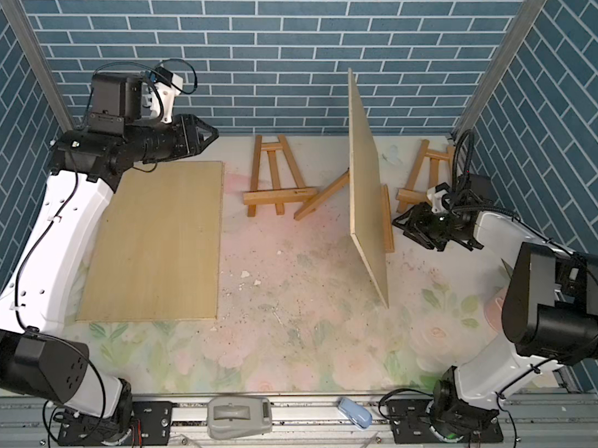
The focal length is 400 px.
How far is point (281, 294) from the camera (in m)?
0.919
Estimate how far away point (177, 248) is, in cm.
97.9
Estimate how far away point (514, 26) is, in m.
0.984
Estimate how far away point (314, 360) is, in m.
0.828
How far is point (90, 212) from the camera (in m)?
0.476
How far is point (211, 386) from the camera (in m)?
0.797
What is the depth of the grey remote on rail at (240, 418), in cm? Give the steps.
Actual size: about 7.7 cm
Opposite edges: (240, 396), (240, 439)
Size in the image = 439 - 396 = 43 px
Depth = focal length * actual size / size in the image = 400 * 7.7 / 43 = 71.6 cm
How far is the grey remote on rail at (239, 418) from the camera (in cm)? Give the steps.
Actual size: about 11.6 cm
Opposite edges: (207, 418), (271, 418)
Size in the image = 271 - 207 = 64 px
Depth = focal length * actual size / size in the image = 400 * 11.6 / 64 = 72.5 cm
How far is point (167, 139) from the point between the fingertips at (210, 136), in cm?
11.7
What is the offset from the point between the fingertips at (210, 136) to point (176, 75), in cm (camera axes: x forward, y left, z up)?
-5.6, 5.0, 9.5
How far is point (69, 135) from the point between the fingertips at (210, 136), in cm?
26.6
